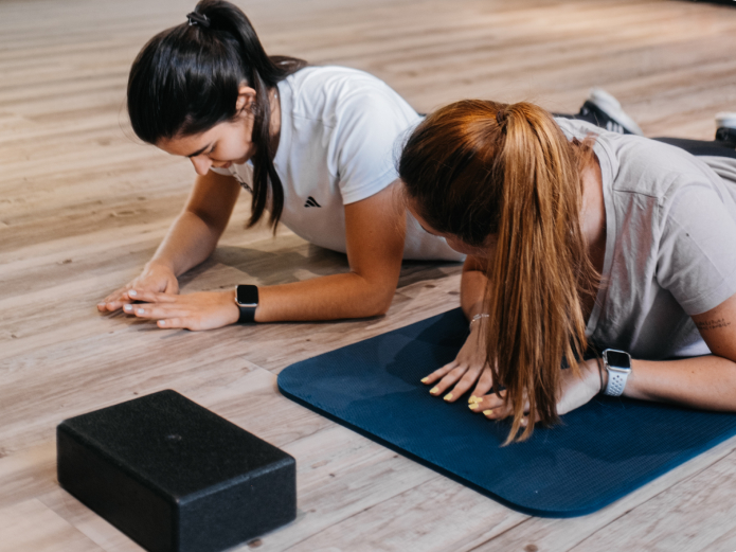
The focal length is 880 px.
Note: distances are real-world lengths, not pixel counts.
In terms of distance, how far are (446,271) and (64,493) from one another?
3.79 feet

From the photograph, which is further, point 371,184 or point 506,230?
point 371,184

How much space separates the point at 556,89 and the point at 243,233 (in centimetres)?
227

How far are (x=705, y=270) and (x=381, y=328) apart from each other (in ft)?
2.42

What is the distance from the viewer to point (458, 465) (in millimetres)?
1387

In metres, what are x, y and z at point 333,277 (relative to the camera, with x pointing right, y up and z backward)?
(-0.07, 0.00, -1.89)

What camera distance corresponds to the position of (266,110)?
173 cm

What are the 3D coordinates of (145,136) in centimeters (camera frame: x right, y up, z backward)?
(-41, 26, -162)

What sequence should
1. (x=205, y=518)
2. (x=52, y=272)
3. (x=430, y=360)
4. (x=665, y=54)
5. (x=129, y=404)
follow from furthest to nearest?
(x=665, y=54)
(x=52, y=272)
(x=430, y=360)
(x=129, y=404)
(x=205, y=518)

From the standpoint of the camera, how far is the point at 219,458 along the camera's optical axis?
122cm

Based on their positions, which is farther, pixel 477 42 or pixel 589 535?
pixel 477 42

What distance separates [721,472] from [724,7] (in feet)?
21.2

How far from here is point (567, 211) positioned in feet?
4.27

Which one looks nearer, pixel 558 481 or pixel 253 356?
pixel 558 481

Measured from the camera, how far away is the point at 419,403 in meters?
1.57

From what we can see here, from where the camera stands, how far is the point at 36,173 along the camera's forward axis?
2952 millimetres

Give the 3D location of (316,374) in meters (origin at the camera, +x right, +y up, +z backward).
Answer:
(-0.10, -0.19, -1.68)

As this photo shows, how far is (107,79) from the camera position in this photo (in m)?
4.31

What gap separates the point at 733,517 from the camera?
1.28 metres

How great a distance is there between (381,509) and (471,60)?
3.95m

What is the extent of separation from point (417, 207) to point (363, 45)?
4.14m

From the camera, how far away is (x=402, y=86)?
428cm

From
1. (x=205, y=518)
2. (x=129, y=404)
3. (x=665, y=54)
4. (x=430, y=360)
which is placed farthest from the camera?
(x=665, y=54)
